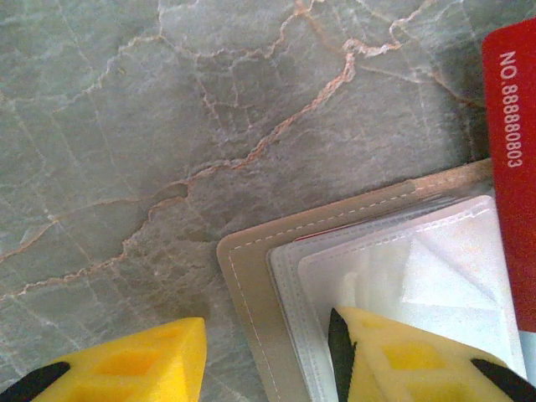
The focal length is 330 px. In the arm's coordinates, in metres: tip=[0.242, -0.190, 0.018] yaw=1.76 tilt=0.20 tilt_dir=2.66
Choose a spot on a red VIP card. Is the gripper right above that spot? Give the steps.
Red VIP card: pixel (508, 48)
Where the gripper would land: (264, 306)
Error right in the picture ≈ 0.055 m
Error up in the picture ≈ 0.071 m
Picture right, in the arm's axes = (cos(yaw), sin(yaw)) = (cos(1.76), sin(1.76)) = (-0.188, 0.982)
Picture up, in the arm's axes = (-sin(yaw), cos(yaw)) = (-0.982, -0.188)
Move = error right × picture right + error up × picture up = 0.055 × (-0.188, 0.982) + 0.071 × (-0.982, -0.188) = (-0.080, 0.041) m
Goal = tip + move = (0.242, -0.190) + (-0.080, 0.041) = (0.162, -0.149) m
Length of the move = √((-0.080)² + 0.041²) = 0.090 m
Lined up (within 0.02 m)? 0.090 ≥ 0.02, so no
